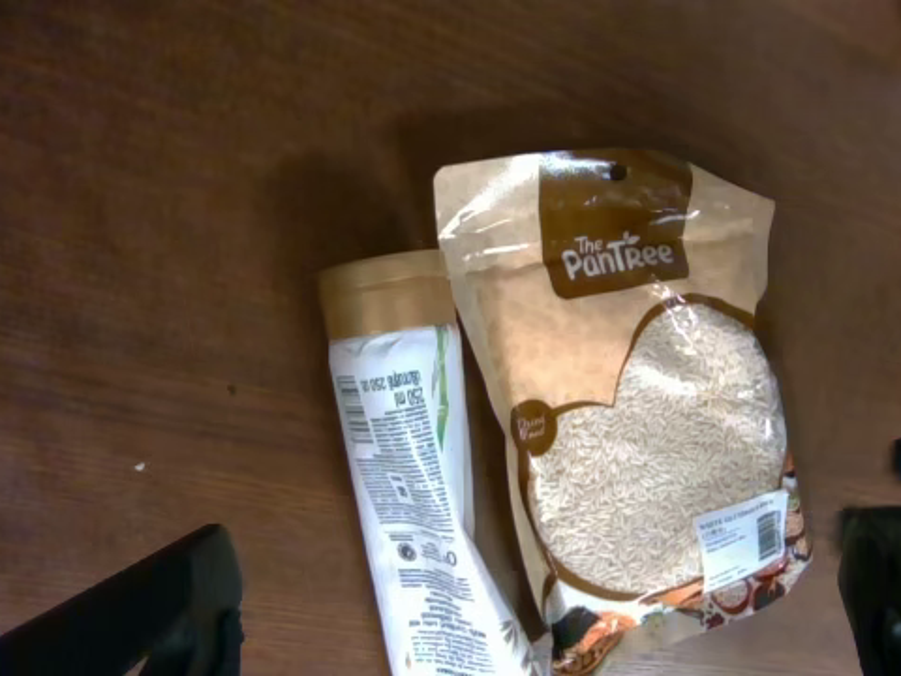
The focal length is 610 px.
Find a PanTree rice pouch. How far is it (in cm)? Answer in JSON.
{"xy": [603, 243], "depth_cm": 27.3}
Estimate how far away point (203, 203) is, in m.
0.236
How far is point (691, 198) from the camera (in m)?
0.276
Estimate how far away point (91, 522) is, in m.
0.224
